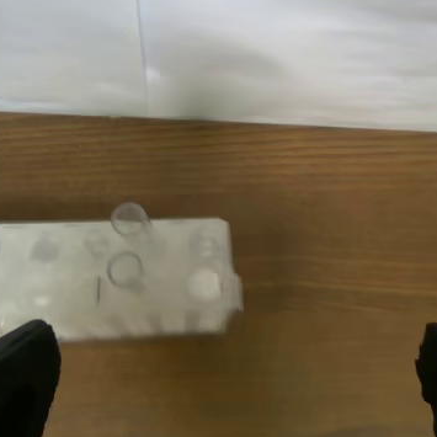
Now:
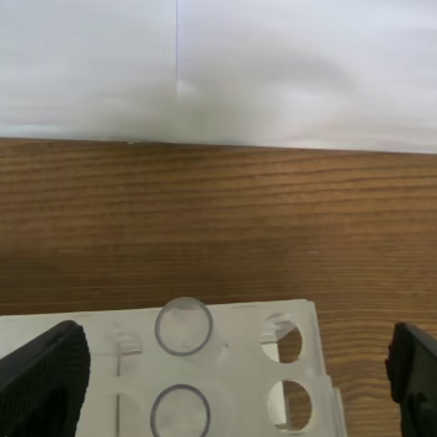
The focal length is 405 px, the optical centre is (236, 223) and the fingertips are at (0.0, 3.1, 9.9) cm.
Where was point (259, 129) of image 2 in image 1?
[215, 108]
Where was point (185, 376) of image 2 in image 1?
[128, 248]
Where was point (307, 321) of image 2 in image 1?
[221, 235]
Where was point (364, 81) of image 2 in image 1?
[294, 71]
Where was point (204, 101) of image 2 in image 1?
[169, 86]
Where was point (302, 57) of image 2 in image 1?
[241, 52]
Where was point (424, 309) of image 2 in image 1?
[338, 248]
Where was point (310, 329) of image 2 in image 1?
[223, 239]
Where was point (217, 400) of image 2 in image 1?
[149, 267]
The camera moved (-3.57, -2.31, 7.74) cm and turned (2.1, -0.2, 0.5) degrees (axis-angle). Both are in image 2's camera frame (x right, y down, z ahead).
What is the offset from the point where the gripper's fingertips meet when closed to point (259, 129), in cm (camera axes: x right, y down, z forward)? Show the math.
Match in image 1: (215, 108)
Lens distortion: small
Without the rotation = (215, 108) rotated by (-2.1, 0.2, -0.5) degrees = (216, 124)
Shift in x = 216 - 259 = -43 px
Pixels from centre = 216 - 236 = -20 px
Depth = (focal length × move right - pixels from centre × move ahead) / shift = (405 × (-3.57) - (-20) × 7.74) / (-43) = (-1445.85 - (-154.8)) / (-43) = -1291.05 / (-43) = 30.0 cm
Right of the camera = (x - centre x) × depth / focal length = (259 - 236) × 30.0 / 405 = 1.7 cm
Down from the camera = (y - centre y) × depth / focal length = (129 - 223) × 30.0 / 405 = -7.0 cm
From the fingertips = (right, down, depth) - fingertips = (1.7, -7.0, 30.0) - (0.0, 3.1, 9.9) = (1.7, -10.1, 20.1) cm
If I closed now, would that point be between the fingertips? no
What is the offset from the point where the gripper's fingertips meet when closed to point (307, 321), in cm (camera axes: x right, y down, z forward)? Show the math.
Match in image 1: (221, 235)
Lens distortion: small
Without the rotation = (221, 235) rotated by (-2.1, 0.2, -0.5) degrees = (223, 250)
Shift in x = 223 - 307 = -84 px
Pixels from centre = 223 - 236 = -13 px
Depth = (focal length × move right - pixels from centre × move ahead) / shift = (405 × (-3.57) - (-13) × 7.74) / (-84) = (-1445.85 - (-100.62)) / (-84) = -1345.23 / (-84) = 16.0 cm
Right of the camera = (x - centre x) × depth / focal length = (307 - 236) × 16.0 / 405 = 2.8 cm
Down from the camera = (y - centre y) × depth / focal length = (321 - 223) × 16.0 / 405 = 3.9 cm
From the fingertips = (right, down, depth) - fingertips = (2.8, 3.9, 16.0) - (0.0, 3.1, 9.9) = (2.8, 0.8, 6.1) cm
If I closed now, would that point be between the fingertips? no
